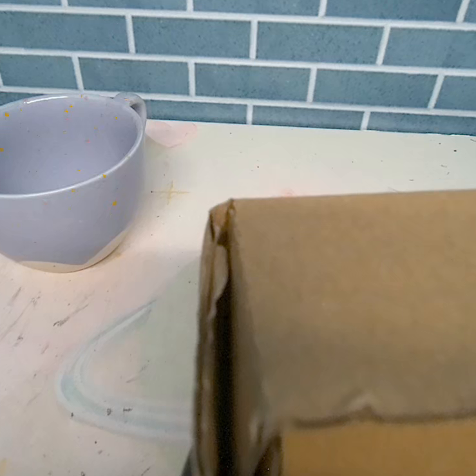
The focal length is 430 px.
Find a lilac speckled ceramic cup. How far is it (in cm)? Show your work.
Location: (42, 164)
Edges: (42, 96), (42, 268)
Size in the image = 268 − 96 = 172 px
Real size ≈ 12.3 cm
Distance from the camera = focal length × real size / size in the image = 430 × 12.3 / 172 = 30.8 cm
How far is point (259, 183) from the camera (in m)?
0.362
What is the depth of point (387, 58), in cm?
42.8
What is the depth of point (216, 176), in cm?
36.4
